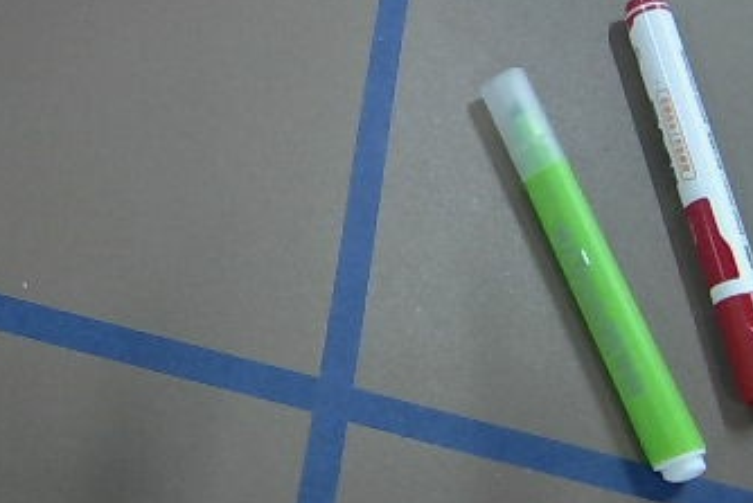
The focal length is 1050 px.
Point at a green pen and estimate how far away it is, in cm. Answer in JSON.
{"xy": [672, 443], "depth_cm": 29.0}
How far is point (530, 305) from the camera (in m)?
0.312
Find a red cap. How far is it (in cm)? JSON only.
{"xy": [747, 325], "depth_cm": 31.1}
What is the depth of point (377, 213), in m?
0.317
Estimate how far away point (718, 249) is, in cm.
32.1
